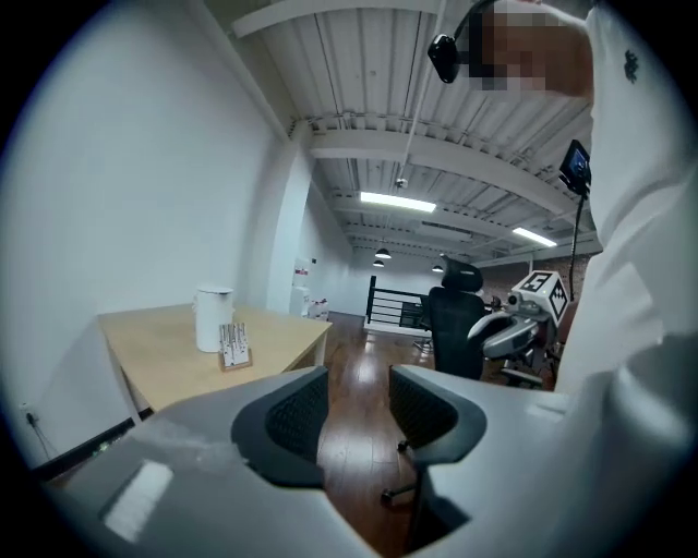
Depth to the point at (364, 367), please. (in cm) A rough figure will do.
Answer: I'd say 189 cm.
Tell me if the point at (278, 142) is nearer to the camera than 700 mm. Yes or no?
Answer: No.
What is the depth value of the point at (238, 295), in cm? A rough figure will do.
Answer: Roughly 138 cm.
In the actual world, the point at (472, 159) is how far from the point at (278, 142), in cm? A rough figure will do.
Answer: It comes to 227 cm.
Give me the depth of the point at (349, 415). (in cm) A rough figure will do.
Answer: It's 106 cm away.
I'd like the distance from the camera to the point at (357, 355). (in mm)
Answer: Close to 2190 mm.
